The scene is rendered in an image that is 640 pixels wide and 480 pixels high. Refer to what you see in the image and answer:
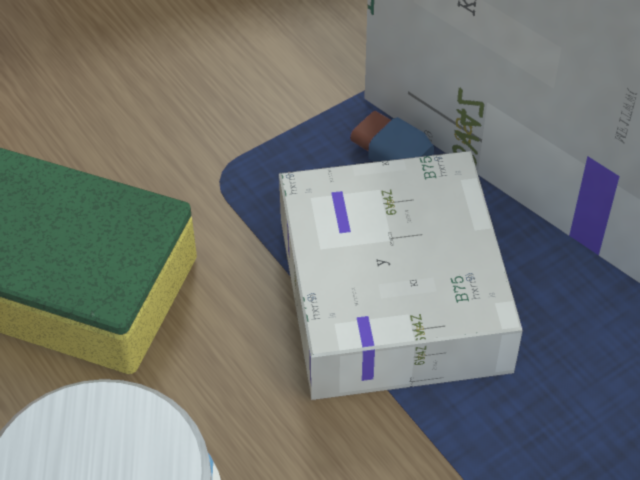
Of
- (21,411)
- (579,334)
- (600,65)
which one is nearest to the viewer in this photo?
(21,411)

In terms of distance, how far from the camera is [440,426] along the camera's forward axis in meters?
0.454

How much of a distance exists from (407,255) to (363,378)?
44 millimetres

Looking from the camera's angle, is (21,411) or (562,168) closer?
(21,411)

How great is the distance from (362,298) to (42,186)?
0.394ft

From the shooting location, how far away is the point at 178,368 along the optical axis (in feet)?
1.540

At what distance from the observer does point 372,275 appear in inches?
18.02

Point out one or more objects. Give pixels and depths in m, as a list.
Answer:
- plug (390,139): 0.516 m

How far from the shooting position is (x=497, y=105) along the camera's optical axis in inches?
19.09

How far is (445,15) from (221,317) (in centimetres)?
13.1

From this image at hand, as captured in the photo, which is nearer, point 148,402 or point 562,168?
point 148,402

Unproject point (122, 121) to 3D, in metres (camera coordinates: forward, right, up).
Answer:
(0.539, -0.078, 0.047)

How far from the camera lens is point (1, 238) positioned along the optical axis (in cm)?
46.5

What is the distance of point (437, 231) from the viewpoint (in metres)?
0.469

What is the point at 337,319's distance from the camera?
447 mm

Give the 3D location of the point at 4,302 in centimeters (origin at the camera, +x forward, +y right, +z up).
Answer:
(45.8, -10.5, -2.1)

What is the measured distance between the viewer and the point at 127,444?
33.6 cm

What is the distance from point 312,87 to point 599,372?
0.546 feet
